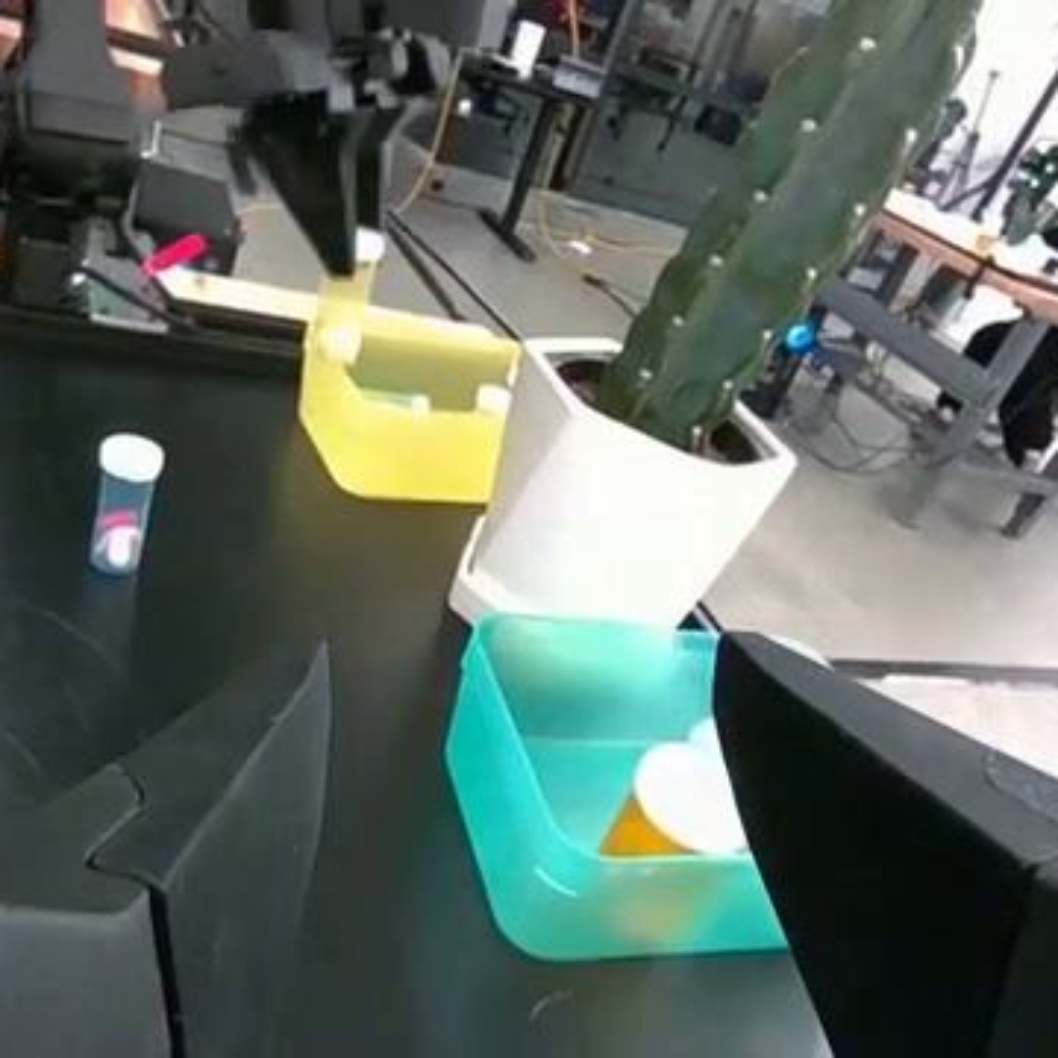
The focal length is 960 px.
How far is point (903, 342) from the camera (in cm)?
312.1
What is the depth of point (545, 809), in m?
0.319
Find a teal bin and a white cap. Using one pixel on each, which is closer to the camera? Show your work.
Teal bin: at (586, 692), depth: about 43.0 cm
White cap: at (683, 789), depth: about 33.7 cm
Compare the depths: 33.7 < 43.0
Closer to the camera: white cap
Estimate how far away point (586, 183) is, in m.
4.844
